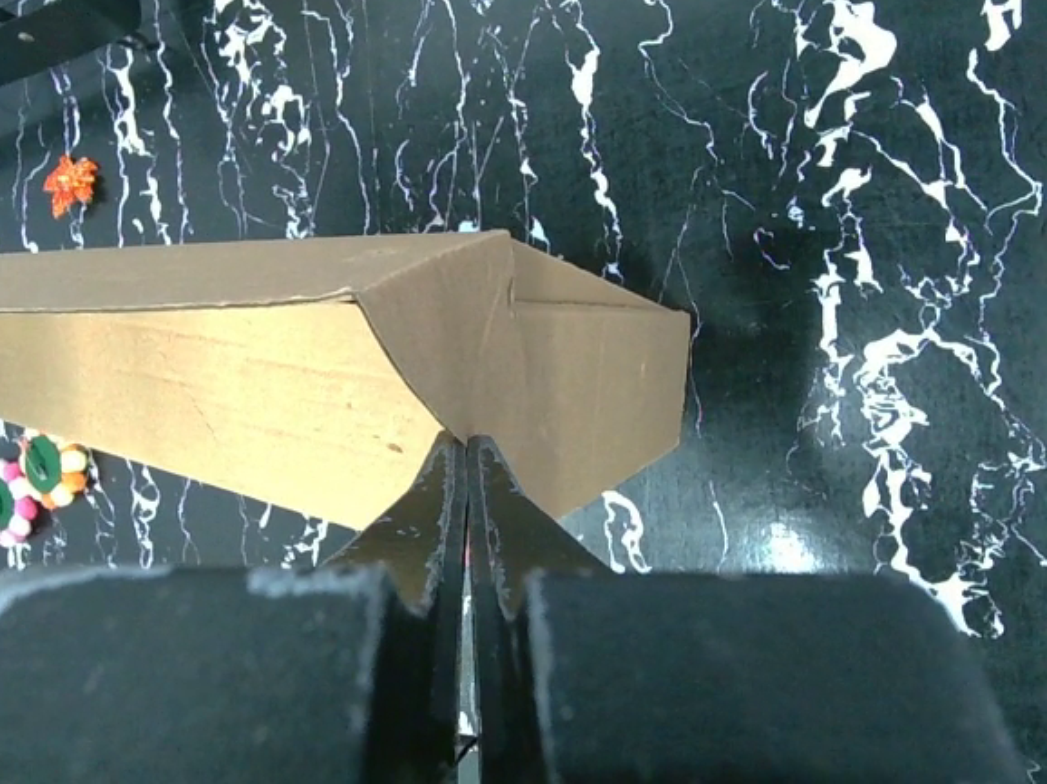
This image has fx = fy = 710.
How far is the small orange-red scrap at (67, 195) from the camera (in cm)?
50.9
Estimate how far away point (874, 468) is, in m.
0.320
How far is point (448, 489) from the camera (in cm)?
10.9
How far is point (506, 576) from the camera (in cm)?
7.7
